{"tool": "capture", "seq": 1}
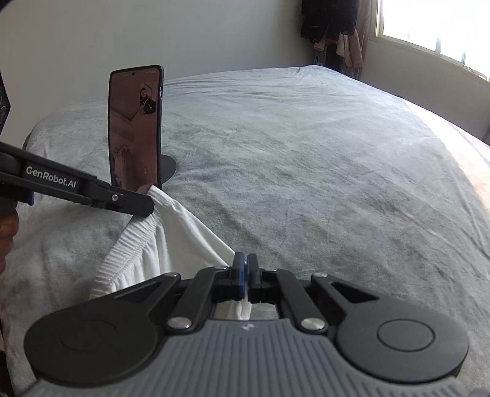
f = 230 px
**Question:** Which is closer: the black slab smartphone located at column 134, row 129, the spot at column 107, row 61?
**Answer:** black slab smartphone located at column 134, row 129

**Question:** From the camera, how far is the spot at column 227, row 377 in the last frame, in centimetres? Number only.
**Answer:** 4.0

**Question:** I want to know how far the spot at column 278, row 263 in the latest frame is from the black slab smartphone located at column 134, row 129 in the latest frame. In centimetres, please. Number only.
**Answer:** 22.5

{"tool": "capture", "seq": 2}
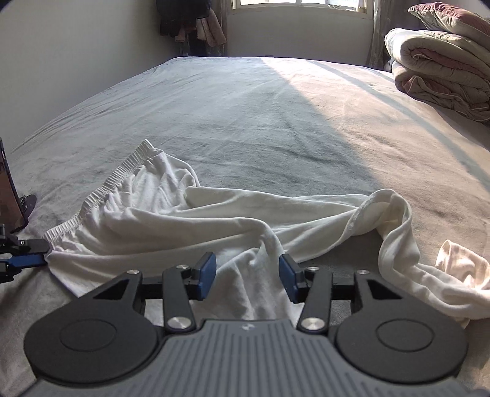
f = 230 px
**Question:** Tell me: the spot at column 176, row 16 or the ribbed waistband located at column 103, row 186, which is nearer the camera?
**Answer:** ribbed waistband located at column 103, row 186

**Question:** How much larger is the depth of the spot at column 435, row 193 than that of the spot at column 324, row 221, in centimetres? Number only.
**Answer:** 4.4

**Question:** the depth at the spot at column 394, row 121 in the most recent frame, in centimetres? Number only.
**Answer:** 42.7

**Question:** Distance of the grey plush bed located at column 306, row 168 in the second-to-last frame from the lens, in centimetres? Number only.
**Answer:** 33.2

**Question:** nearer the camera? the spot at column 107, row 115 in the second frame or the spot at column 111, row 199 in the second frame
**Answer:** spot at column 111, row 199 in the second frame

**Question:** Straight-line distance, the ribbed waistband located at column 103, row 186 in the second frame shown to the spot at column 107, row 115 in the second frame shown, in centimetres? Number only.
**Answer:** 48.6

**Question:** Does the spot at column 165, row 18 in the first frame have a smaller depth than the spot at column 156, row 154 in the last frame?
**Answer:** no

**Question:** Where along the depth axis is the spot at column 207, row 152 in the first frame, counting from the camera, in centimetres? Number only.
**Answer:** 35.5

